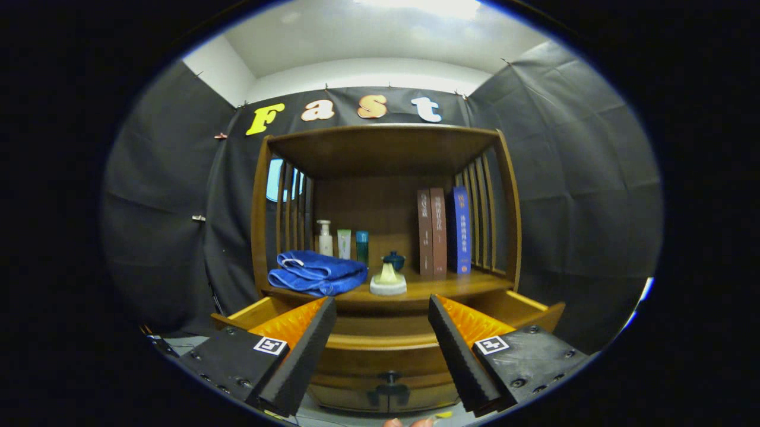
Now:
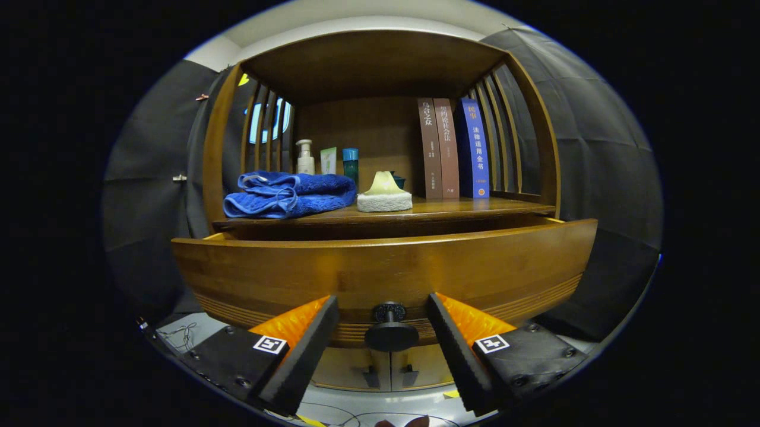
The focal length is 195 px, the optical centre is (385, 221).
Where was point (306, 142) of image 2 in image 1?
[326, 223]
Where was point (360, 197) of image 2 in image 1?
[372, 284]
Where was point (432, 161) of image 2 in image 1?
[426, 247]
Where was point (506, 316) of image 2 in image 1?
hidden
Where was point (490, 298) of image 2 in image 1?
hidden
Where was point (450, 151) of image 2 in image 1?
[441, 238]
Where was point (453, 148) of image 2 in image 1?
[443, 235]
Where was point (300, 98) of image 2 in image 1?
[318, 173]
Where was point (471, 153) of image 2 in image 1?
[457, 238]
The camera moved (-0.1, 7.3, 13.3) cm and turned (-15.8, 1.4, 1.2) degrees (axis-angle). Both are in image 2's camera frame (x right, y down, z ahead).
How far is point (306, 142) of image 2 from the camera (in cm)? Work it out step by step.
Same point in image 1: (326, 223)
Lens distortion: too large to triangulate
Depth by eye: about 40.9 cm
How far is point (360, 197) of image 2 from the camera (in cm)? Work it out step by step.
Same point in image 1: (372, 284)
Lens distortion: too large to triangulate
Depth by eye: about 25.0 cm
